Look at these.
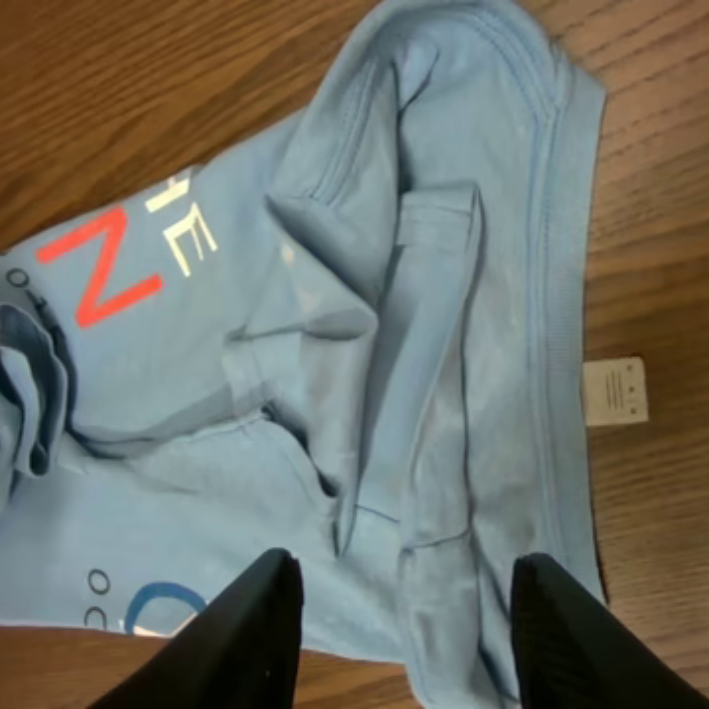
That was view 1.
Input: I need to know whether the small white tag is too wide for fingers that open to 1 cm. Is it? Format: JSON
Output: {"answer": true}
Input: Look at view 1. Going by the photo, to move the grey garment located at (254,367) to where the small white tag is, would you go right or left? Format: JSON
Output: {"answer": "right"}
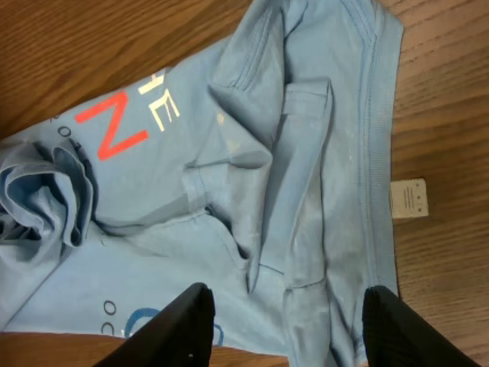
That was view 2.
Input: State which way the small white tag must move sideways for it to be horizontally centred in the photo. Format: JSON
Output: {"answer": "left"}
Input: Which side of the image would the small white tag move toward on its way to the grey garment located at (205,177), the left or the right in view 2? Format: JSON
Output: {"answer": "left"}
